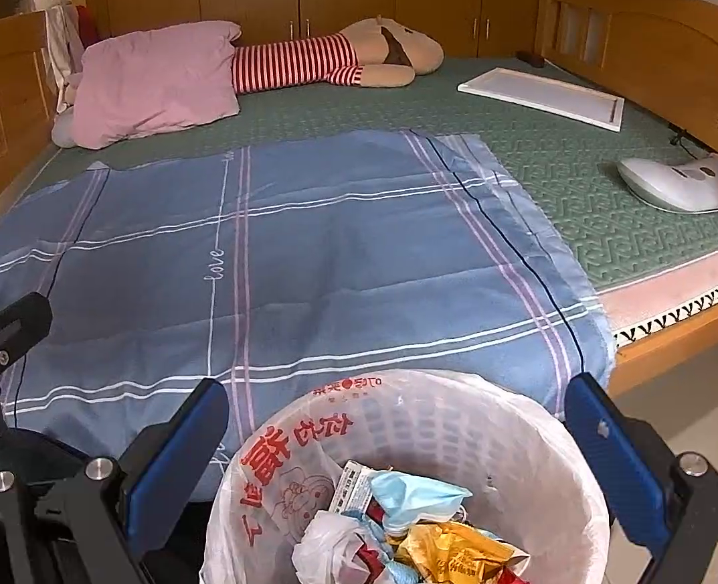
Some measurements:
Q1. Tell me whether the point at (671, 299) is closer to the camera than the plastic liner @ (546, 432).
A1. no

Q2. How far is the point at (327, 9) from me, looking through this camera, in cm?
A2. around 131 centimetres

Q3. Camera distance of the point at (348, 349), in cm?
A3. around 42 centimetres

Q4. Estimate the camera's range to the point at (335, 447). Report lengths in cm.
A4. around 36 centimetres

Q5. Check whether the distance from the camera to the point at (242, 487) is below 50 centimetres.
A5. yes

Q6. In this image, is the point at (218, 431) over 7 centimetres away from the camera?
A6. yes

